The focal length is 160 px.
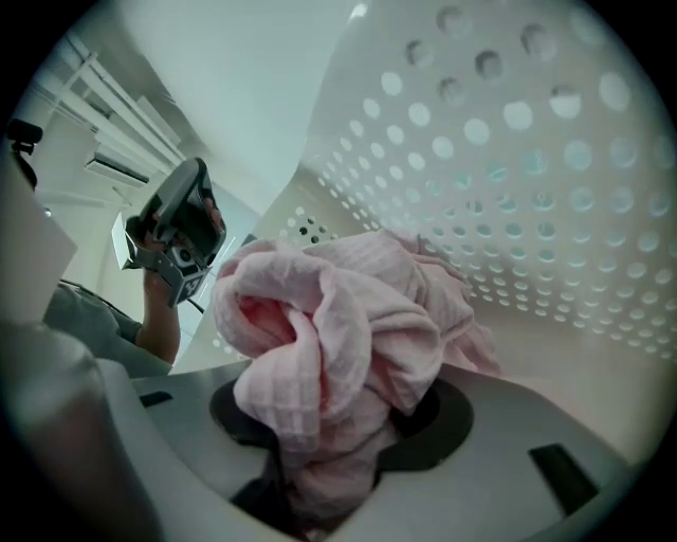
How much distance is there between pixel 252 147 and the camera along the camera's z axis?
861 mm

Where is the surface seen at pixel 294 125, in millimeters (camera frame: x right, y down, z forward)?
(-195, -623, 539)

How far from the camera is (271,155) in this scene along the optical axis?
0.841 m

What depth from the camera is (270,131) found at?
64.4 centimetres

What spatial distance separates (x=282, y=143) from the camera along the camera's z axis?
0.697 metres

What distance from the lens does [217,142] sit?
3.378 feet

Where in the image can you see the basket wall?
[529,159]

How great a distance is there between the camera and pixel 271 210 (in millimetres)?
275

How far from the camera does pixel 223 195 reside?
1810 millimetres

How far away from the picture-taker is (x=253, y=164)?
3.534ft
